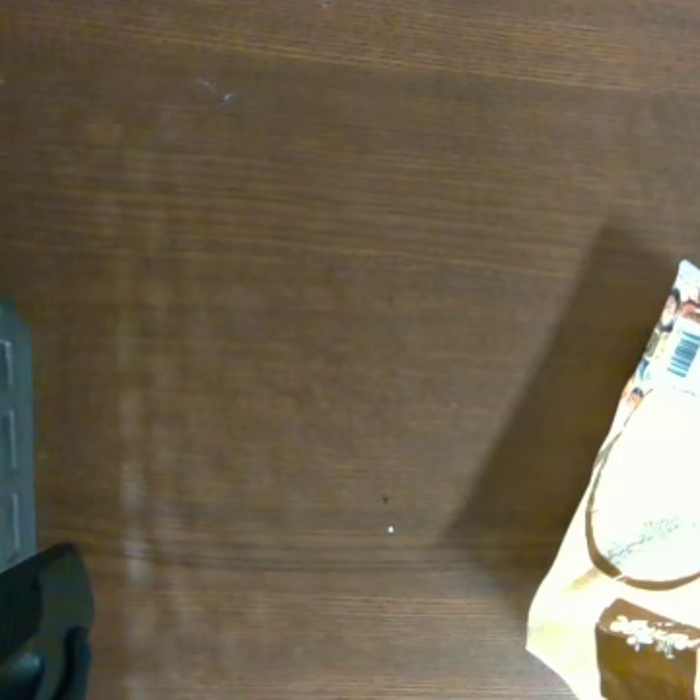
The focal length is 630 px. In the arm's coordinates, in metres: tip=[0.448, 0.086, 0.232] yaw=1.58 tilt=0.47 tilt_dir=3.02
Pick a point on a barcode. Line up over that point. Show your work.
Barcode: pixel (687, 347)
Where the gripper would land: (373, 417)
Offset right in the picture ≈ 0.158 m
Offset up in the picture ≈ 0.040 m
Picture right, in the arm's axes = (cos(yaw), sin(yaw)) = (cos(1.58), sin(1.58)) = (-0.009, 1.000)
Picture up, in the arm's axes = (-sin(yaw), cos(yaw)) = (-1.000, -0.009)
Move = offset right * picture right + offset up * picture up = 0.158 * (-0.009, 1.000) + 0.040 * (-1.000, -0.009) = (-0.041, 0.158) m
Target = tip + move = (0.448, 0.086) + (-0.041, 0.158) = (0.407, 0.244) m
Length of the move = sqrt((-0.041)^2 + 0.158^2) = 0.163 m
Lined up to begin with (within 0.02 m)? 0.163 >= 0.02, so no
